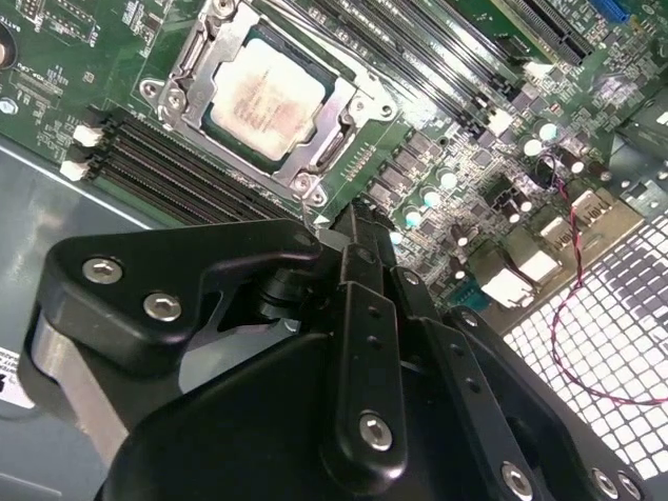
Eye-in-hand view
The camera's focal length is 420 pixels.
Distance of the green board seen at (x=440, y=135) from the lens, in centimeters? roughly 20.1 cm
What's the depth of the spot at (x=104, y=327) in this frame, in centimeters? roughly 6.4 cm
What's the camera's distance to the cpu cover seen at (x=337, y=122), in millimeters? roughly 191 mm
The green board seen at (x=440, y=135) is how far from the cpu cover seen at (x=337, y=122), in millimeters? roughly 51 mm
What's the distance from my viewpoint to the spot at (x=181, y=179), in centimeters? roughly 21.2 cm
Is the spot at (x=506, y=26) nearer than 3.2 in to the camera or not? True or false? false
